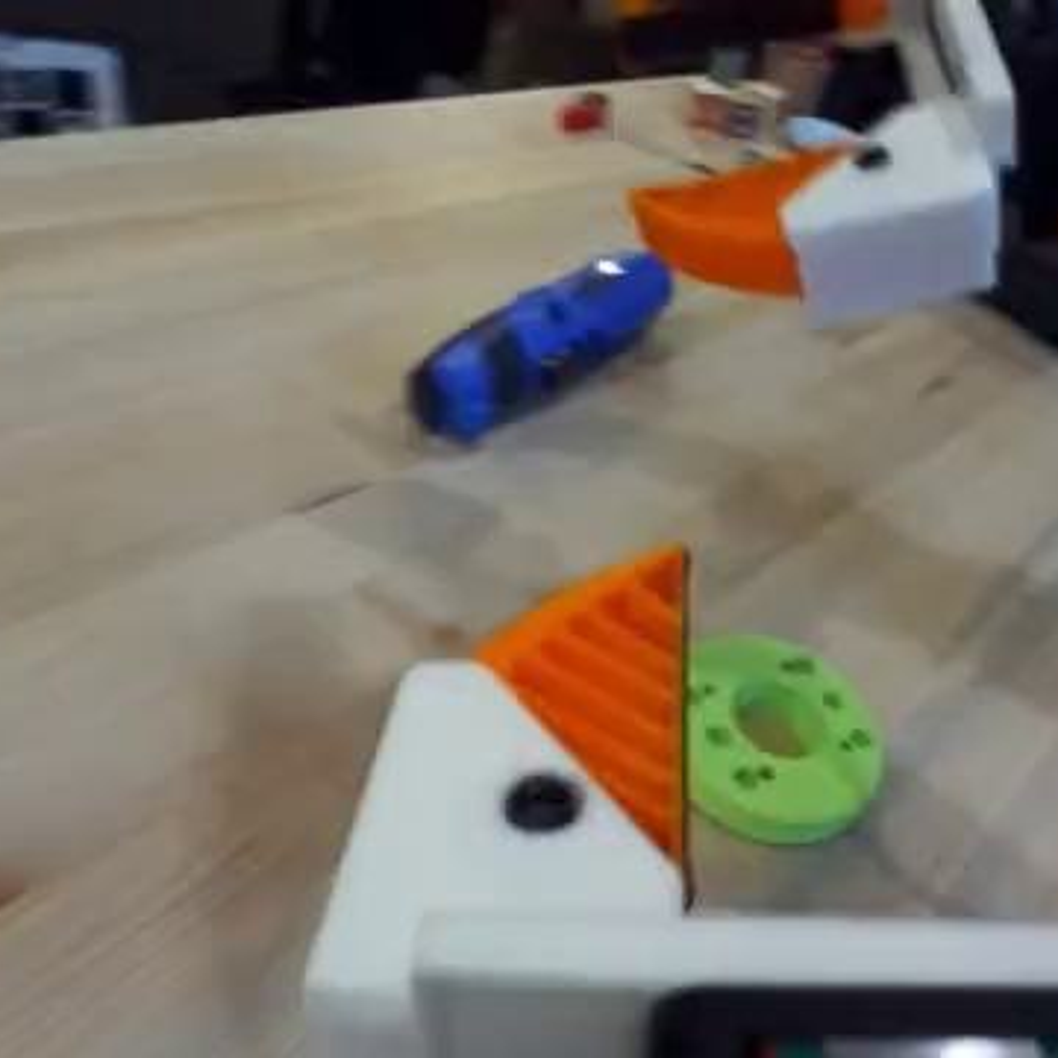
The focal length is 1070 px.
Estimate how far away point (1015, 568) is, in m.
0.565
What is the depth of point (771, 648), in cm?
43.0
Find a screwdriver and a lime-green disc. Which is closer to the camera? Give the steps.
Screwdriver: pixel (542, 336), depth: about 51.6 cm
Lime-green disc: pixel (768, 733), depth: about 41.2 cm
Depths: 41.2 < 51.6
Closer: lime-green disc
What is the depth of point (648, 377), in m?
0.591
